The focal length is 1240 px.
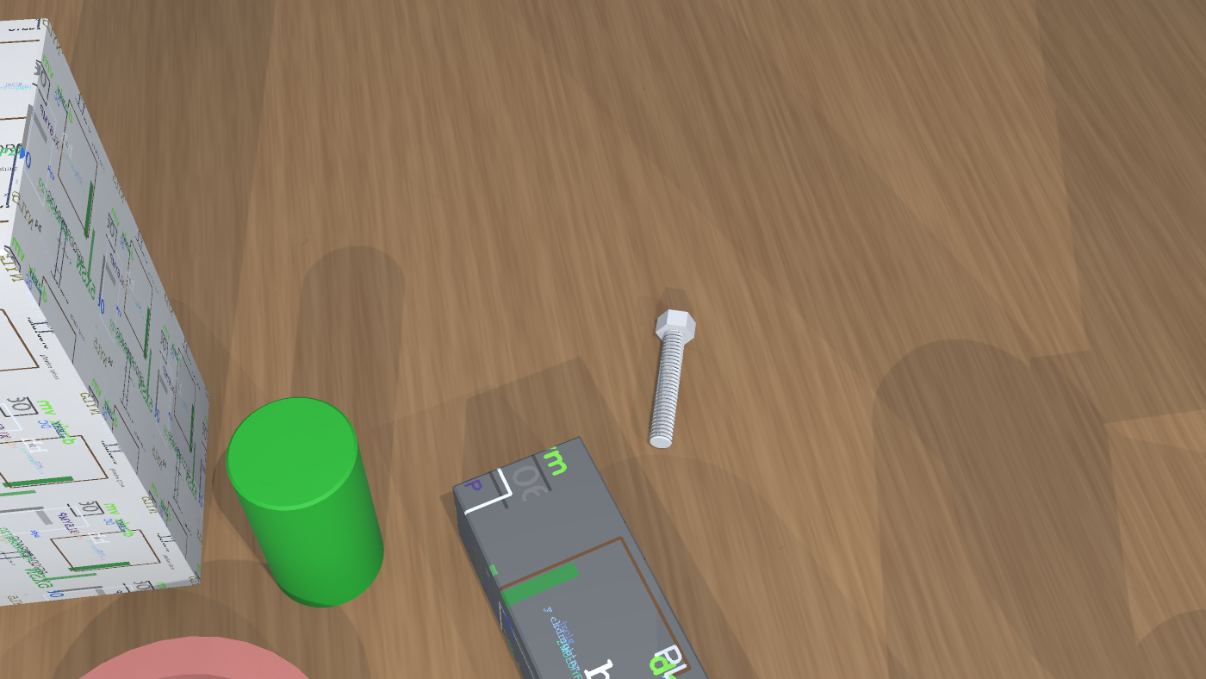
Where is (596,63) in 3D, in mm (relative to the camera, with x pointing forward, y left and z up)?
(546, 3, 122)

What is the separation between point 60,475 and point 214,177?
19.6cm

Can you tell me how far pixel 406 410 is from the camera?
0.442 meters

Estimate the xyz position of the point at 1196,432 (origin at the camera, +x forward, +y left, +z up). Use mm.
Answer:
(450, -216, -34)

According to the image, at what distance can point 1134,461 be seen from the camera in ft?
1.450

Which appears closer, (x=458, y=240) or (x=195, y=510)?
(x=195, y=510)

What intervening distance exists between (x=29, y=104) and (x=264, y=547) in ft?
0.492

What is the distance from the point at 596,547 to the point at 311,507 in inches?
3.45

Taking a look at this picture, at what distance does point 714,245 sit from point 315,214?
0.159 metres

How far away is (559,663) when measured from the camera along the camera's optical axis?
0.356 m

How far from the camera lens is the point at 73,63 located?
1.752 ft

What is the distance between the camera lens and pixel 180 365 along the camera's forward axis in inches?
15.84

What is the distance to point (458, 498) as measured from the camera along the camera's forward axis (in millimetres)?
385

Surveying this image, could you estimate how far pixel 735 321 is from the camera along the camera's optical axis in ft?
1.542

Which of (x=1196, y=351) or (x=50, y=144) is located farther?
(x=1196, y=351)

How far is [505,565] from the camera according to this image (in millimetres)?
372

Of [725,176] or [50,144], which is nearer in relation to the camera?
[50,144]
